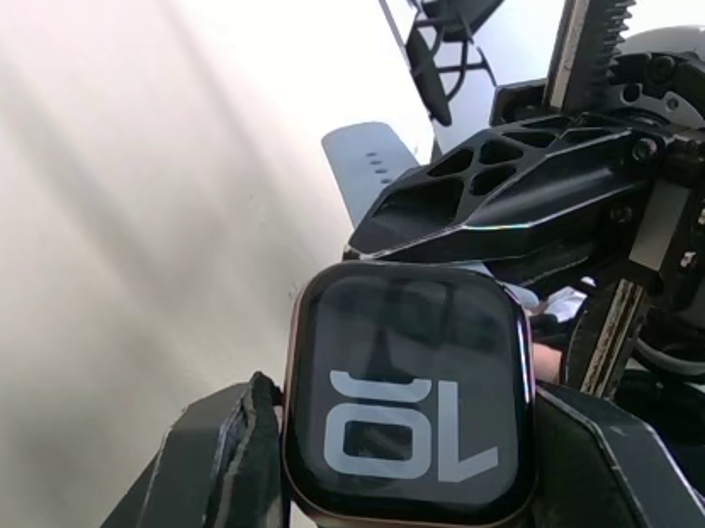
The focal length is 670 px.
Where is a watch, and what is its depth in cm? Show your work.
Pixel: (406, 438)
Opposite edges: (306, 513), (524, 513)
Apparent span = 524 − 306 = 218 px
Physical span ≈ 2.8 cm
Distance from the camera = focal length × physical span ÷ apparent span = 670 × 2.8 ÷ 218 = 8.6 cm
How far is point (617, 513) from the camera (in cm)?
6.6
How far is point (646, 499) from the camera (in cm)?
6.5
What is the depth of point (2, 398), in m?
0.122
